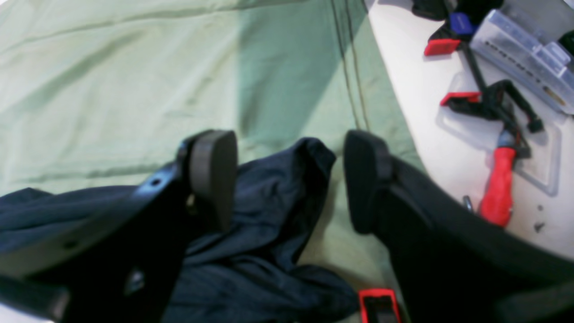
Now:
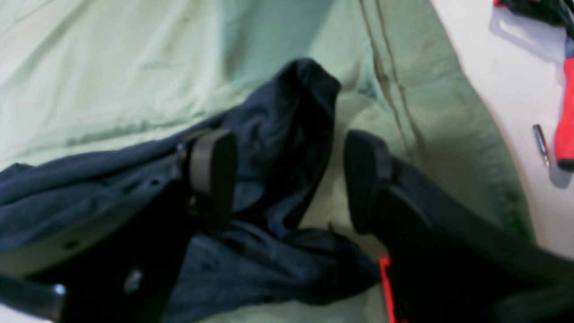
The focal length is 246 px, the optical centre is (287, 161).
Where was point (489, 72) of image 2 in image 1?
[434, 154]
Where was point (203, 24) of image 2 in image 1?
[223, 85]
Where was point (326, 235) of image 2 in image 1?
[320, 271]
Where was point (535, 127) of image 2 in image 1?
[465, 198]
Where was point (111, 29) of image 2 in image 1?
[137, 76]
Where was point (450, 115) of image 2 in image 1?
hidden
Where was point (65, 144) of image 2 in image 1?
[87, 175]
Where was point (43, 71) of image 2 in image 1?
[64, 102]
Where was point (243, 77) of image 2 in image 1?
[255, 135]
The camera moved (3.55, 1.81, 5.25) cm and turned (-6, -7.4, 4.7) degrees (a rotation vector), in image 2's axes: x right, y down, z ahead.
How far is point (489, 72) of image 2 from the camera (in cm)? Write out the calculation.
In image 1: (434, 154)
Lens distortion: small
Without the rotation = (434, 154) rotated by (6, 7.4, -4.7) degrees = (481, 111)
Shift in y = 111 - 72 = 39 px
Pixels from centre = 111 - 161 = -50 px
Depth = (focal length * move down - pixels from centre * move ahead) / shift = (246 * 1.81 - (-50) * 5.25) / 39 = (445.26 - (-262.5)) / 39 = 707.76 / 39 = 18.1 cm
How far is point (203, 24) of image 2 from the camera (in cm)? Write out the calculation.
In image 1: (223, 85)
Lens distortion: small
Without the rotation = (223, 85) rotated by (6, 7.4, -4.7) degrees = (247, 63)
Shift in x = 247 - 203 = 44 px
Pixels from centre = 247 - 287 = -40 px
Depth = (focal length * move right - pixels from centre * move ahead) / shift = (246 * 3.55 - (-40) * 5.25) / 44 = (873.3 - (-210)) / 44 = 1083.3 / 44 = 24.6 cm
